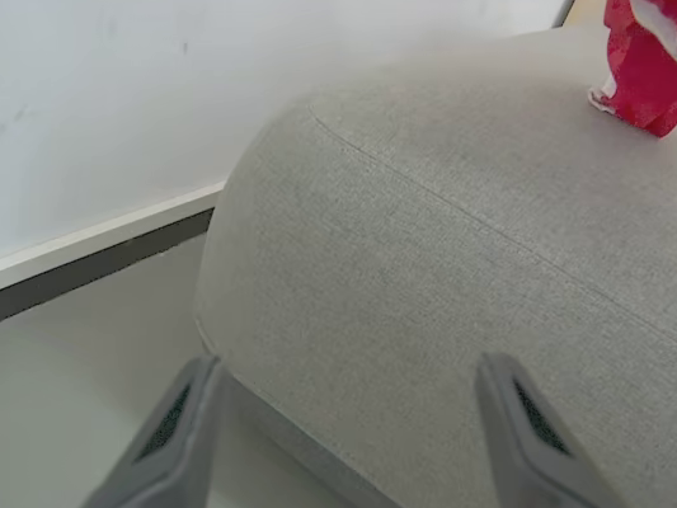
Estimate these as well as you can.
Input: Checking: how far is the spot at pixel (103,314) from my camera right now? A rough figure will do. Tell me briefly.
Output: About 67 cm from the camera.
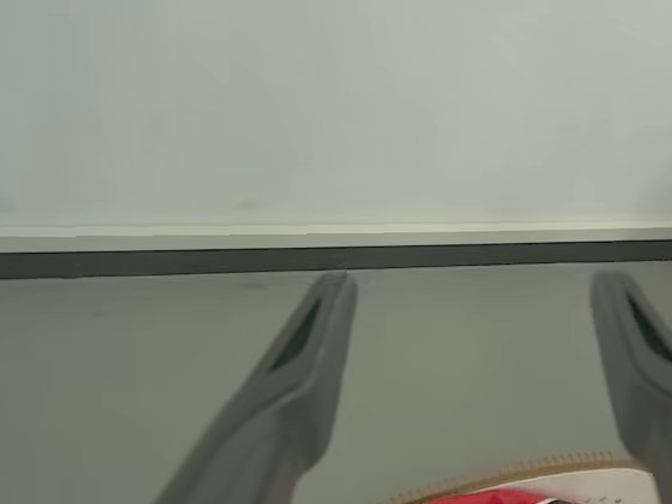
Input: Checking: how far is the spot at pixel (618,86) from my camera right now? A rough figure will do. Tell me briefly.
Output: About 60 cm from the camera.
